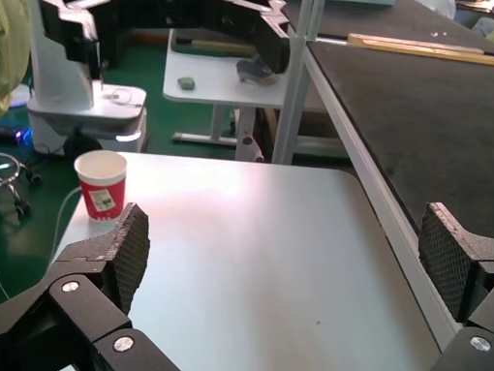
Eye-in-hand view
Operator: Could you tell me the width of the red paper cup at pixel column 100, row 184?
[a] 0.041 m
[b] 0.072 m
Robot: b
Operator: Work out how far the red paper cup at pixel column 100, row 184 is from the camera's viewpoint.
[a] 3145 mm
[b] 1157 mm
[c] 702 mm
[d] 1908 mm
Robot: c
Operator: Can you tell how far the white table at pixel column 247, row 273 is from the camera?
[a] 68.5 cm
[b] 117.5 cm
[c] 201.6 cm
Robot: a
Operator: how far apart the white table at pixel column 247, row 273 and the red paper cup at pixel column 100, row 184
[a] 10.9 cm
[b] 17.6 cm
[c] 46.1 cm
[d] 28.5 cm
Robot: d
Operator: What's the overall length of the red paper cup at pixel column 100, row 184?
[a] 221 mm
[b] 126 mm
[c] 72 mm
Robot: b
